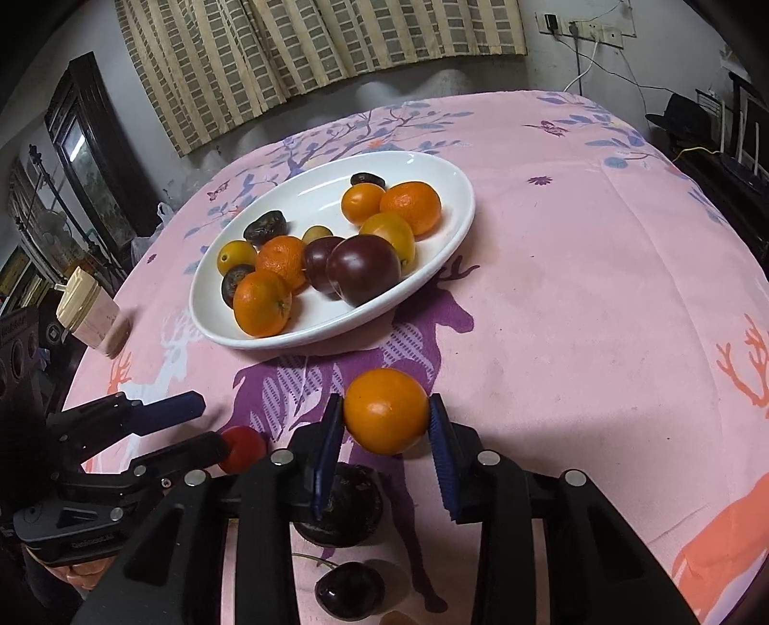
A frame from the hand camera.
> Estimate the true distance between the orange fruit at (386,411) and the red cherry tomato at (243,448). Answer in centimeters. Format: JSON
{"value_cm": 8.8}
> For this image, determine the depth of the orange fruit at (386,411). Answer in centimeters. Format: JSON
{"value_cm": 10.2}
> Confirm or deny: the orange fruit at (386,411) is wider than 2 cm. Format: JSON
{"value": true}
